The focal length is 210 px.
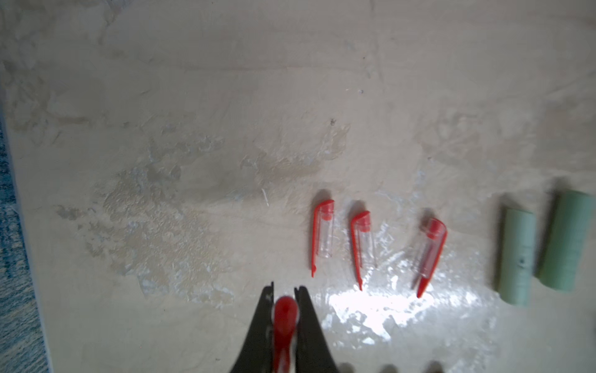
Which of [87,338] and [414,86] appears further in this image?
[87,338]

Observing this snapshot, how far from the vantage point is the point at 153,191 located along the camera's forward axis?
14.9 cm

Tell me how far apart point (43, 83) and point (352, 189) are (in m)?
0.23

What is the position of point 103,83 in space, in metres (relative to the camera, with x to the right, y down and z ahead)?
(-0.125, -0.062, 0.143)

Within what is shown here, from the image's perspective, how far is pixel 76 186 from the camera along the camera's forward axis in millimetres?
153

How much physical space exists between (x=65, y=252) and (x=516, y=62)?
33.2 centimetres

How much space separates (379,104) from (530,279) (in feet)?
0.46

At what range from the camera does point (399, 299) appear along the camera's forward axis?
147 millimetres

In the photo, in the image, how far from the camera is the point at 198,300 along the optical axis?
15.7 cm

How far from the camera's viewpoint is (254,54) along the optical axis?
135mm

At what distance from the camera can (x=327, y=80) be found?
0.13 m

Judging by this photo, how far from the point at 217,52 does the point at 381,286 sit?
0.18 metres

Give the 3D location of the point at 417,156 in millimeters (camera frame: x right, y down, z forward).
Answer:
(86, -14, 136)

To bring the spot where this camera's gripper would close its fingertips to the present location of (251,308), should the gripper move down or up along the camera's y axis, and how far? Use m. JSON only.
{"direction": "down", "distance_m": 0.038}

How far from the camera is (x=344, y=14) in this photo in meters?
0.13

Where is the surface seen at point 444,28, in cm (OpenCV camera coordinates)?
(9.7, -8.6, 12.7)

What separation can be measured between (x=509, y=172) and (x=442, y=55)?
3.23 inches

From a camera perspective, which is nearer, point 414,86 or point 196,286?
point 414,86

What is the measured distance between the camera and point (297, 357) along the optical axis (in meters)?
0.06

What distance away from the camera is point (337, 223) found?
0.14m

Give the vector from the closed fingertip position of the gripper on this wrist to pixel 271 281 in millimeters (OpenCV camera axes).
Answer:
(-10, 18, 57)

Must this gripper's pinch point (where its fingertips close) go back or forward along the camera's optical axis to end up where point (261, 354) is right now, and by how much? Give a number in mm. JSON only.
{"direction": "back", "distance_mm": 35}

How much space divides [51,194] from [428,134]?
0.881 ft

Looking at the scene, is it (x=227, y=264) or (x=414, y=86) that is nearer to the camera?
(x=414, y=86)

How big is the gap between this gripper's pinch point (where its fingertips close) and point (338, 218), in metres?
0.07
